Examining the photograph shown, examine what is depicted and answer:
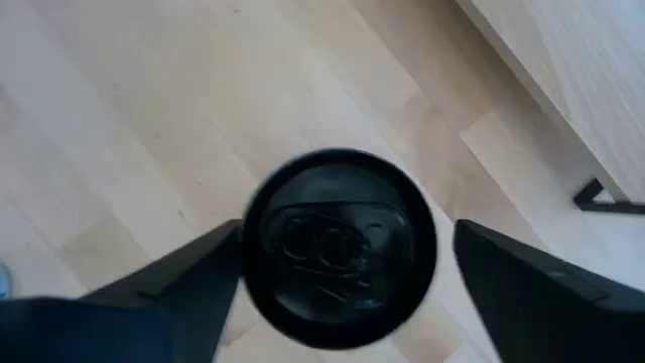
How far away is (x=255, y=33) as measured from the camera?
242 millimetres

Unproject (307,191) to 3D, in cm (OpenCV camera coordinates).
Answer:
(-0.4, 0.3, 9.0)

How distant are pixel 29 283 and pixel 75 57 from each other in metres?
0.162

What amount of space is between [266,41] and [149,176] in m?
0.130

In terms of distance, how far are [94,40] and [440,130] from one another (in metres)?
0.264

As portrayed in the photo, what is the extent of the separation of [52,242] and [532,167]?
0.359m

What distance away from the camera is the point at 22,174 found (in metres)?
0.227

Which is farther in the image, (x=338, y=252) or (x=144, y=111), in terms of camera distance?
(x=144, y=111)

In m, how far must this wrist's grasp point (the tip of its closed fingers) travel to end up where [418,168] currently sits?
0.155

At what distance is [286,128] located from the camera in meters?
0.241

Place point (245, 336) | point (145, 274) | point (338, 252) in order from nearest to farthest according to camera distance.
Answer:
1. point (145, 274)
2. point (338, 252)
3. point (245, 336)

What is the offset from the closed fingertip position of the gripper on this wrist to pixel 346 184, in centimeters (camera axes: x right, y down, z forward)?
(-0.4, -1.8, -2.0)

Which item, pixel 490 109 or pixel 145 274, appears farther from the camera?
pixel 490 109

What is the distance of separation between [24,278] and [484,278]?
11.31 inches

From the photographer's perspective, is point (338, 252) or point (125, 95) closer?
point (338, 252)

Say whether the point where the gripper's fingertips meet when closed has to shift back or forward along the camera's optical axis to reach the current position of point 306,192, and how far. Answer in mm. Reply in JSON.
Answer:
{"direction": "back", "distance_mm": 19}

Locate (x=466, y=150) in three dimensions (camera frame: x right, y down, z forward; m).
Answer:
(0.112, -0.023, 0.251)

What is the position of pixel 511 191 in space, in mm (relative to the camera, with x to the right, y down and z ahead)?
(148, 8, 253)

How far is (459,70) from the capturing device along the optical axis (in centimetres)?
25.3

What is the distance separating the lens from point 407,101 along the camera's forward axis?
249 millimetres

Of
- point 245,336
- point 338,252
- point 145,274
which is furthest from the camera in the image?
point 245,336

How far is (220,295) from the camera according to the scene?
0.081 m

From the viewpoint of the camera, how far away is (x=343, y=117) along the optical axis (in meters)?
0.245

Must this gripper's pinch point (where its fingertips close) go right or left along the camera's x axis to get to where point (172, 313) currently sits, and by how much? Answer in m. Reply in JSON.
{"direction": "left", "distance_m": 0.038}

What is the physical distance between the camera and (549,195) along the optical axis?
0.255 metres

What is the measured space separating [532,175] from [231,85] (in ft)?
0.794

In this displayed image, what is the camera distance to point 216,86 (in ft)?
0.784
